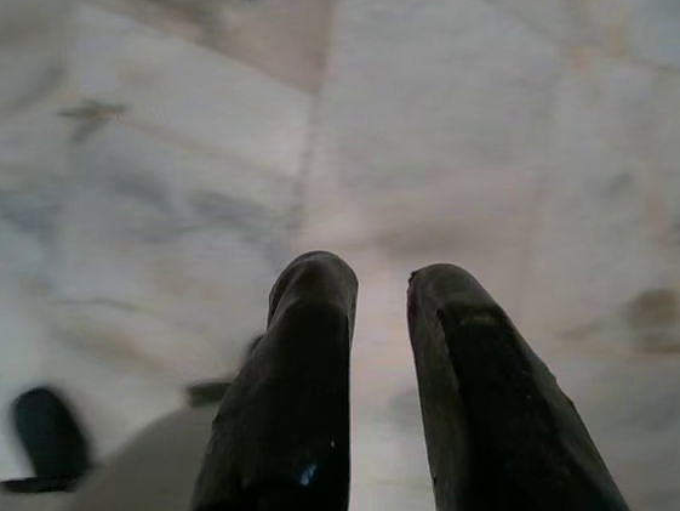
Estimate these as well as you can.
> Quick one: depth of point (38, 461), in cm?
About 62.2 cm.
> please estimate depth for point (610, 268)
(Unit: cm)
Roughly 78.3 cm from the viewpoint.
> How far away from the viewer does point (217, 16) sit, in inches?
Around 25.2 in.
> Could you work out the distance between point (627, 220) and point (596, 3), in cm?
Estimated: 36.1 cm.
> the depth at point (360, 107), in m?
Estimated at 0.662 m.
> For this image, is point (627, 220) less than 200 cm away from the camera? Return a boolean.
True
